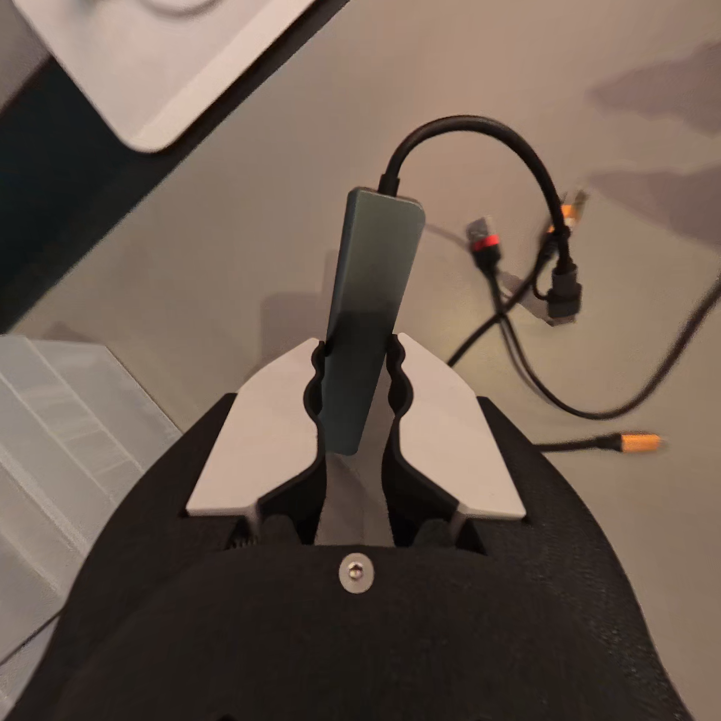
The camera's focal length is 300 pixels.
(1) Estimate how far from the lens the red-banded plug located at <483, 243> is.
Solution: around 188 millimeters
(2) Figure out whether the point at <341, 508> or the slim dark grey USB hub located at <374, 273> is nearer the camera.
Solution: the slim dark grey USB hub located at <374, 273>
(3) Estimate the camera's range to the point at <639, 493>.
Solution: around 200 millimeters
